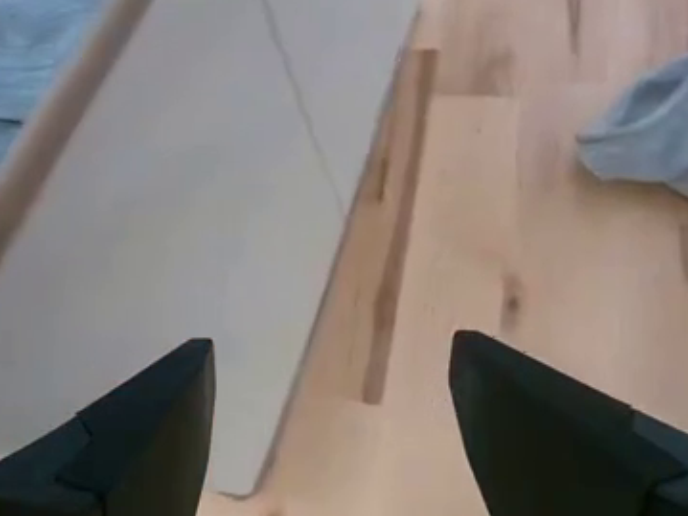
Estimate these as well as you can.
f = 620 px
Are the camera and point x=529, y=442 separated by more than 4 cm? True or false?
true

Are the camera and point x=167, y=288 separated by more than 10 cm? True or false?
true

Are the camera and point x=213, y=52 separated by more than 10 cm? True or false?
true

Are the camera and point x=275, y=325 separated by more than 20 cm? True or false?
true

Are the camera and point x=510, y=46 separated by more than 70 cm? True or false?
false

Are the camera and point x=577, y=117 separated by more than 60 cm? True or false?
false

